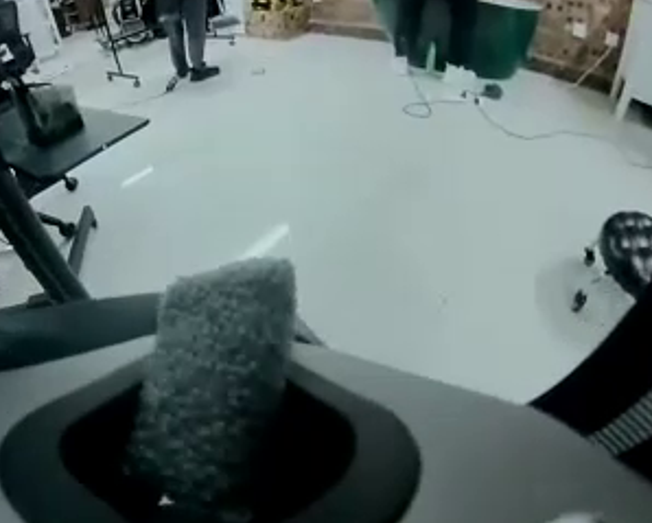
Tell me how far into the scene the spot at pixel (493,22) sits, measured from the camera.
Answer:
The spot at pixel (493,22) has a depth from the camera of 1.77 m.
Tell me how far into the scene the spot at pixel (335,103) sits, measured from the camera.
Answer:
The spot at pixel (335,103) has a depth from the camera of 1.86 m.
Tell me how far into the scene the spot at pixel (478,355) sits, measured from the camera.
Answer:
The spot at pixel (478,355) has a depth from the camera of 0.94 m.
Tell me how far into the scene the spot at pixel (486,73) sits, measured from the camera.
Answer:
The spot at pixel (486,73) has a depth from the camera of 2.07 m.
